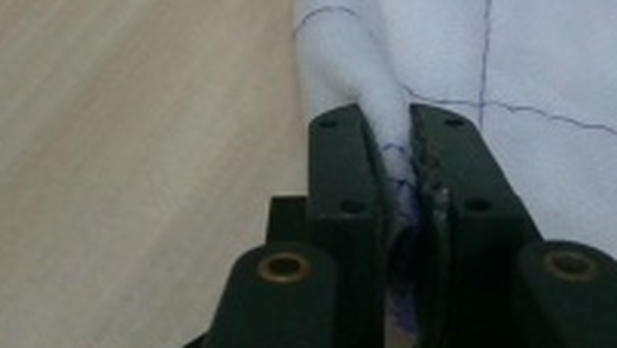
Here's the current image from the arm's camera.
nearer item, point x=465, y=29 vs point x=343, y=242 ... point x=343, y=242
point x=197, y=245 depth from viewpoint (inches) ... 4.8
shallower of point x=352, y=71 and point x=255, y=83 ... point x=352, y=71
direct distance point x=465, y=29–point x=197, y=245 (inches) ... 2.6
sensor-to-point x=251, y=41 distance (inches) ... 5.4
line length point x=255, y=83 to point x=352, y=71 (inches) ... 1.2
